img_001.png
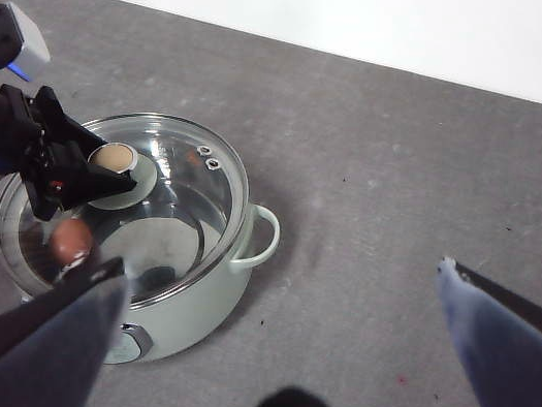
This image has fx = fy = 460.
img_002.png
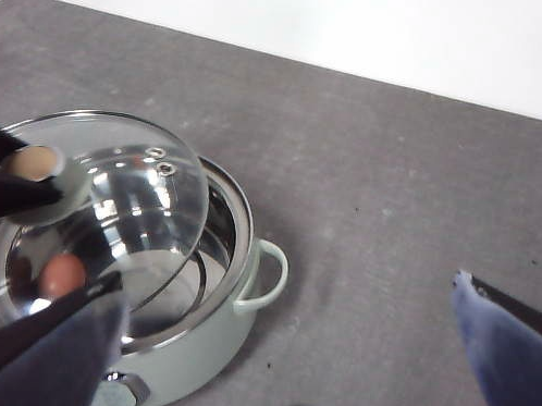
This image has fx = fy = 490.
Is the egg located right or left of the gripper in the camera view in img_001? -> Left.
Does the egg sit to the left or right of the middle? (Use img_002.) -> Left.
